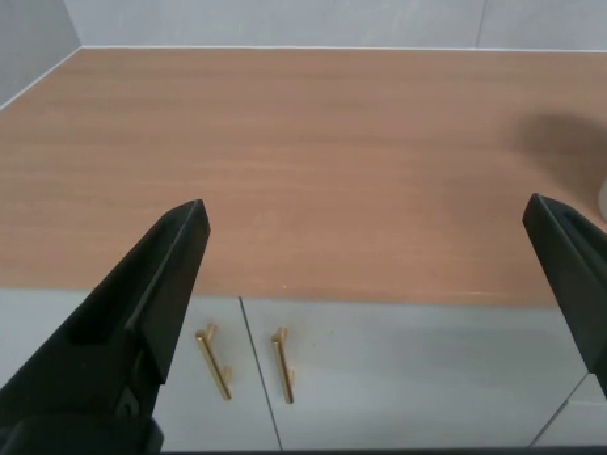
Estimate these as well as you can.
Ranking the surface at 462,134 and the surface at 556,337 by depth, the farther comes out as the surface at 462,134.
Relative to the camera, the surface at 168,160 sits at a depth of twenty-two inches.
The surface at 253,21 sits thirty-two inches from the camera.
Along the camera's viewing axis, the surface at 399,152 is twenty-two inches out.
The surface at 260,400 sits twenty-four inches from the camera.
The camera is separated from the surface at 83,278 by seventeen inches.
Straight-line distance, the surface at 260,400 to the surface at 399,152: sixteen inches.
